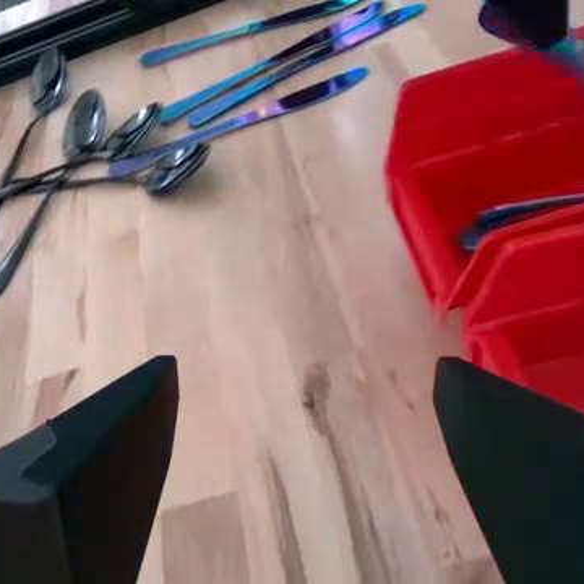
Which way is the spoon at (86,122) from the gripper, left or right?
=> For alignment with the spoon at (86,122), the direction of travel is left.
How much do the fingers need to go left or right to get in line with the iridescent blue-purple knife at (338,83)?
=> Centering the tool tip on the iridescent blue-purple knife at (338,83) calls for a sideways translation of 1.9 in right.
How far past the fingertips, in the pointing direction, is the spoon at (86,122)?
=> The gripper's remaining advance to be level with the spoon at (86,122) is 14.9 in.
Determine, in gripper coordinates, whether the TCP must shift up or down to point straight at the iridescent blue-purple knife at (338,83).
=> In the gripper frame, pointing straight at the iridescent blue-purple knife at (338,83) requires the gripper to move up.
